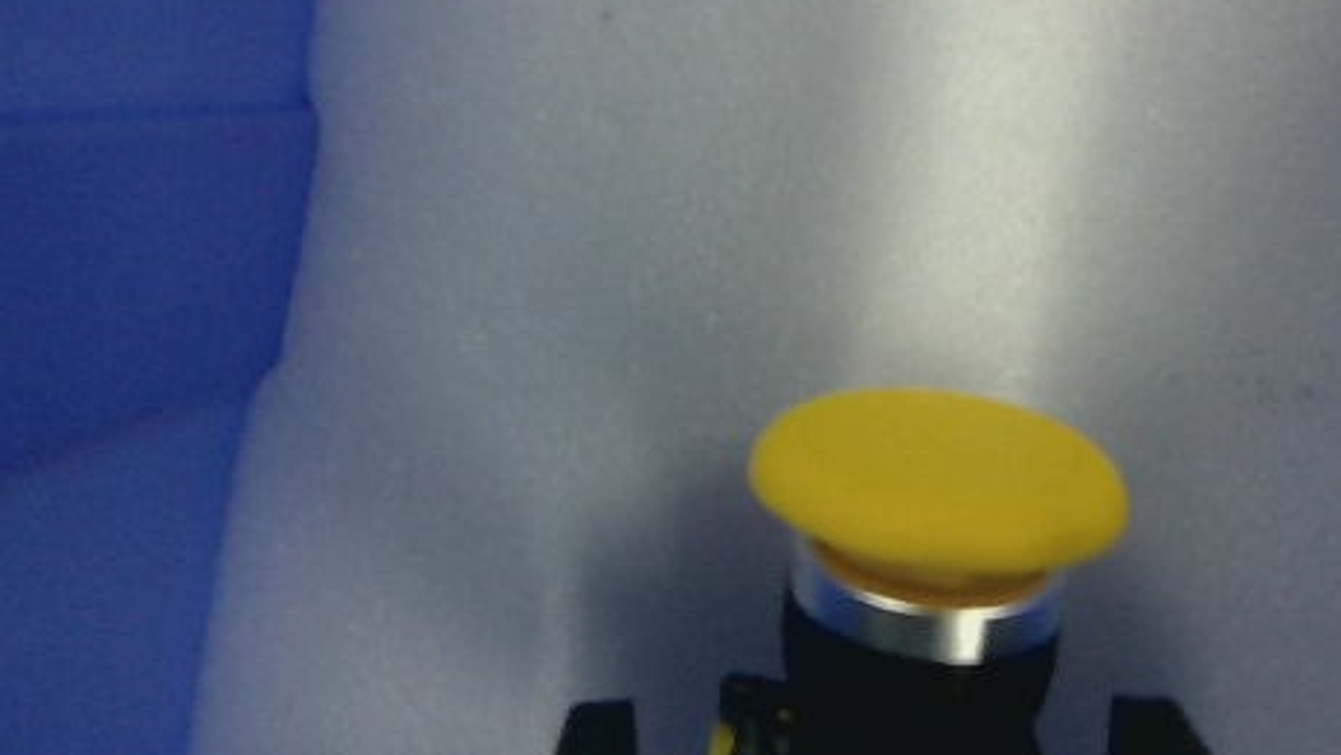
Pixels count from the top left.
- What size is the yellow button near (936, 489) along its longest edge? Answer in millimeters.
- 45 mm.
- Compute the depth of the yellow button near (936, 489) in camera coordinates. Answer in millimeters.
- 151 mm.
